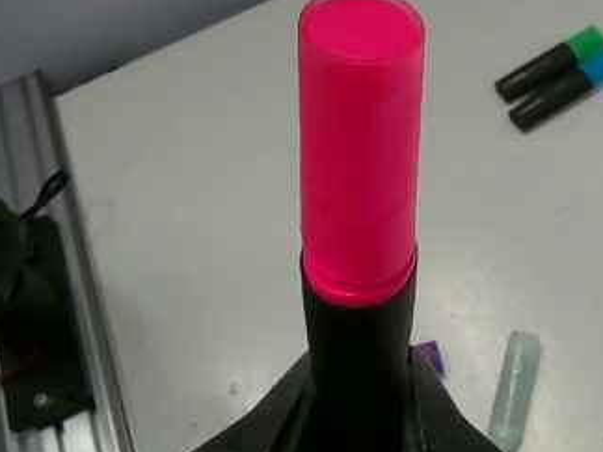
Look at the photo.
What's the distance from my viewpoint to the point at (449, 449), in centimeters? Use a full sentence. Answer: The distance from the camera to the point at (449, 449) is 9 cm.
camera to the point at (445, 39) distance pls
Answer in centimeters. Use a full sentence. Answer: The image puts the point at (445, 39) at a depth of 70 cm.
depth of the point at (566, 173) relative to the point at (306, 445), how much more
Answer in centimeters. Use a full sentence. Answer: The range offset of the point at (566, 173) beyond the point at (306, 445) is 49 cm.
